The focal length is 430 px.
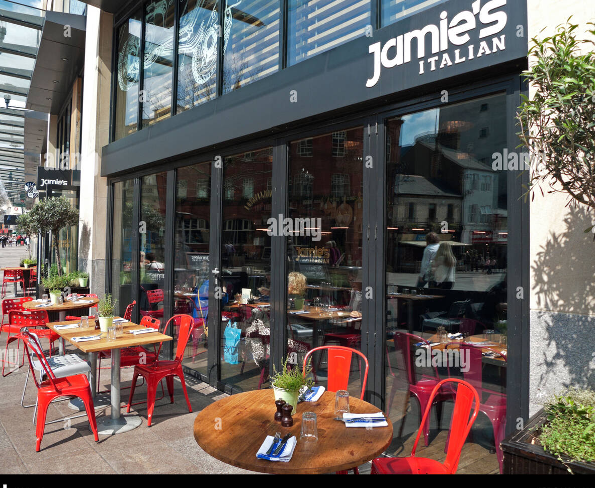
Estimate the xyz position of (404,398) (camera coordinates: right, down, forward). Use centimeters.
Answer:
(88, 127, 353)

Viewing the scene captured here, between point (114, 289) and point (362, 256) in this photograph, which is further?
point (114, 289)

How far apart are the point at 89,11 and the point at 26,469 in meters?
9.31

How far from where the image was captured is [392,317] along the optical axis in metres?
3.59

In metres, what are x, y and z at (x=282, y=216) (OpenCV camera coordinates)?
(-0.16, -0.30, 4.65)

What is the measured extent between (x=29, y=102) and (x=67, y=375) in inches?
564

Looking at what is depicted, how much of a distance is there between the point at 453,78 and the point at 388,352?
2.18m

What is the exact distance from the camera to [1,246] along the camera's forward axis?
2531 inches

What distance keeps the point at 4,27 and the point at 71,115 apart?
329cm

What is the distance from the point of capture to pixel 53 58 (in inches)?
442

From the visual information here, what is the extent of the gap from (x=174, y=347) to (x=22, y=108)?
1456 centimetres

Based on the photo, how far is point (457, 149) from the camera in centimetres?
321

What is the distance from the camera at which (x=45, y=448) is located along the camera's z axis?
3.75 metres

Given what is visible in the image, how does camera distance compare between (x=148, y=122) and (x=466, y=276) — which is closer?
(x=466, y=276)

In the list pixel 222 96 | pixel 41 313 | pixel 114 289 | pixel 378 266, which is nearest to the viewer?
pixel 378 266

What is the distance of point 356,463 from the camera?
6.62 ft

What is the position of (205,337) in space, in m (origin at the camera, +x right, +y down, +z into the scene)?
(-1.25, 1.27, 5.83)

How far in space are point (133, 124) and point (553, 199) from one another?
7.27 m

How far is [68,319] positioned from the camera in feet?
21.2

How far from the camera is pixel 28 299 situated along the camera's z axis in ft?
25.3

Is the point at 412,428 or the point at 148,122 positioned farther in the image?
the point at 148,122

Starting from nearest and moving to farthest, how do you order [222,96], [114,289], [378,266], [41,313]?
[378,266] < [222,96] < [41,313] < [114,289]

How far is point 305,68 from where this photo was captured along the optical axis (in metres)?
4.27
